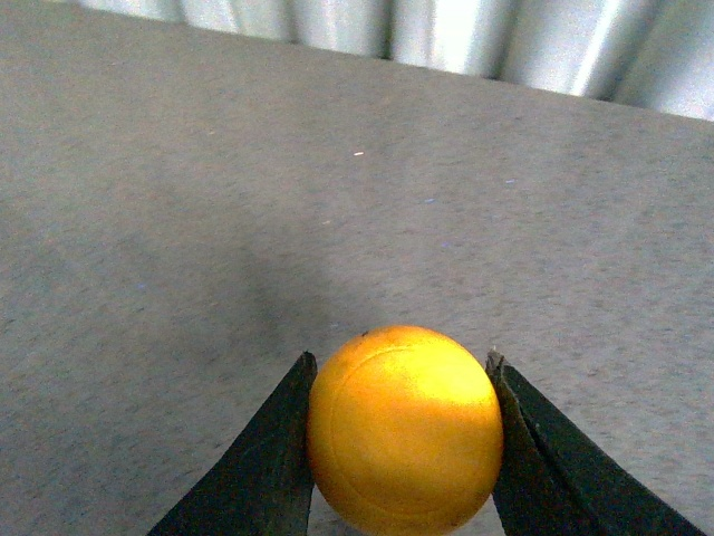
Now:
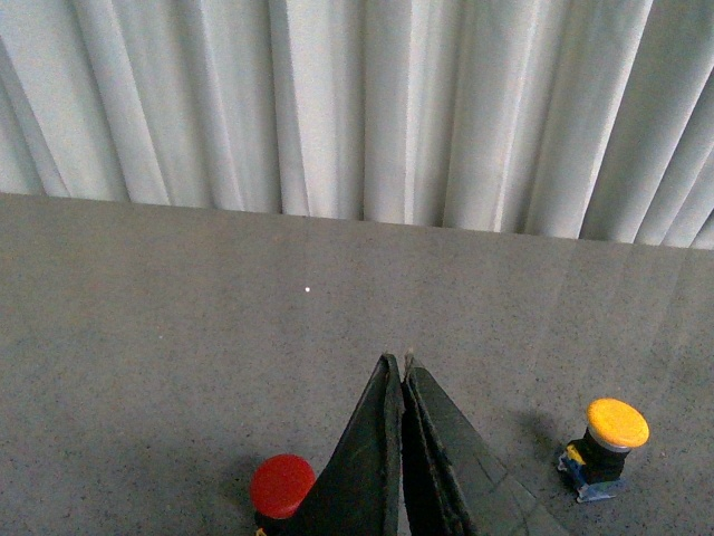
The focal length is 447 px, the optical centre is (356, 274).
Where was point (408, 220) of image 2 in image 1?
[574, 89]
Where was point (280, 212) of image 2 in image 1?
[386, 57]
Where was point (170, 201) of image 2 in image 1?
[237, 27]
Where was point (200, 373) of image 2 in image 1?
[282, 335]
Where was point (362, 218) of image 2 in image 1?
[501, 76]
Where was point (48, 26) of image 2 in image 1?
out of view
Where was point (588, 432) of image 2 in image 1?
out of view
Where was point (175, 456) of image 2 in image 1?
hidden
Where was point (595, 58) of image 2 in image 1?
out of view
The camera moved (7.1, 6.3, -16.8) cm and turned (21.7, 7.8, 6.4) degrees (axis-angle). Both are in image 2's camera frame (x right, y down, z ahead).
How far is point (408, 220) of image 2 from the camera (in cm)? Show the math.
Match in image 1: (574, 89)
Lens distortion: small
Without the rotation = (574, 89) rotated by (-21.7, -7.8, -6.4) degrees = (478, 256)
Disparity in x = 478 - 408 = 70 px
Pixels from centre = 478 - 356 = 122 px
Depth = (focal length * move right - pixels from centre * move ahead) / disparity = (447 * 7.1 - 122 * (-16.8)) / 70 = (3173.7 - (-2049.6)) / 70 = 5223.3 / 70 = 74.6 cm
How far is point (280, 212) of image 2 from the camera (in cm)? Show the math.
Match in image 1: (386, 57)
Lens distortion: small
Without the rotation = (386, 57) rotated by (-21.7, -7.8, -6.4) degrees = (311, 242)
Disparity in x = 311 - 280 = 31 px
Pixels from centre = 311 - 356 = -45 px
Depth = (focal length * move right - pixels from centre * move ahead) / disparity = (447 * 7.1 - (-45) * (-16.8)) / 31 = (3173.7 - 756) / 31 = 2417.7 / 31 = 78.0 cm
